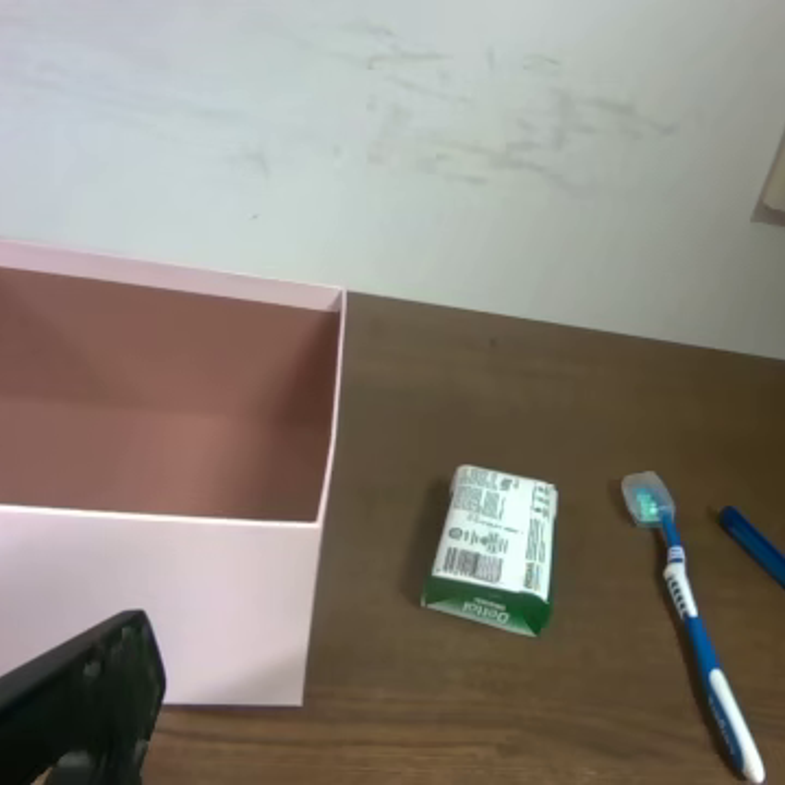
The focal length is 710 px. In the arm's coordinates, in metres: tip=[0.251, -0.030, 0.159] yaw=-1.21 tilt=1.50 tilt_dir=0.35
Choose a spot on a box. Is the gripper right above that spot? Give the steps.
Box: at (73, 402)
Spot straight below the gripper: below the picture
Offset right in the picture ~ -0.211 m
Offset up in the picture ~ 0.274 m
Picture right, in the arm's axes = (cos(yaw), sin(yaw)) = (cos(-1.21), sin(-1.21)) = (0.353, -0.936)
Picture up, in the arm's axes = (-sin(yaw), cos(yaw)) = (0.936, 0.353)
Move = offset right * picture right + offset up * picture up = -0.211 * (0.353, -0.936) + 0.274 * (0.936, 0.353) = (0.182, 0.294) m
Goal = tip + move = (0.251, -0.030) + (0.182, 0.294) = (0.433, 0.264) m
Distance to move = sqrt(0.182**2 + 0.294**2) = 0.346 m
Lined up (within 0.02 m)? 0.346 >= 0.02, so no
